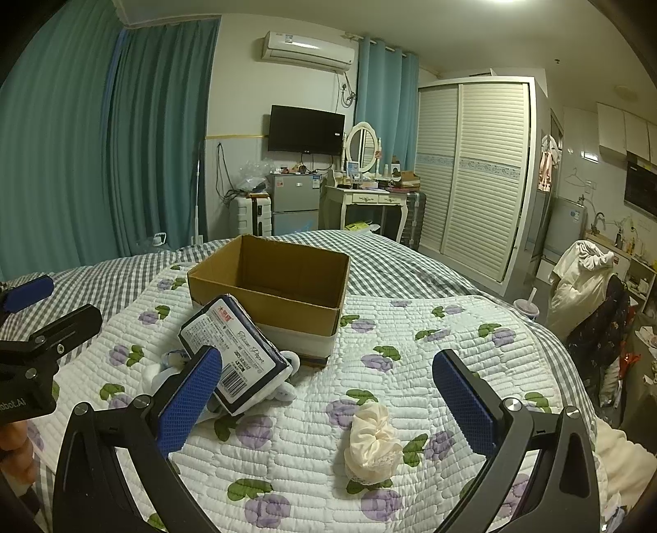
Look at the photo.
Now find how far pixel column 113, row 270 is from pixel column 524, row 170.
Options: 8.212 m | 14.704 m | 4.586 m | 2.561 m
2.561 m
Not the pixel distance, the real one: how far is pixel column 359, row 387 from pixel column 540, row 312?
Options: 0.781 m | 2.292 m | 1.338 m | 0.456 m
2.292 m
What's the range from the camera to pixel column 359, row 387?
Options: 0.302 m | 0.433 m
0.302 m
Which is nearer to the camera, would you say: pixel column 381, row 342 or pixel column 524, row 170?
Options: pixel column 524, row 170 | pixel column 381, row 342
pixel column 381, row 342
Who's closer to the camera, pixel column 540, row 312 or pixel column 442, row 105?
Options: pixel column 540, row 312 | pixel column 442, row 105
pixel column 540, row 312
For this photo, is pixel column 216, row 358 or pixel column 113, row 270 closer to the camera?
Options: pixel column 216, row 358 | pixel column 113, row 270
pixel column 216, row 358
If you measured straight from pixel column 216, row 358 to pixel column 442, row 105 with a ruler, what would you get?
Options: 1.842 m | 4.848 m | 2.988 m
2.988 m
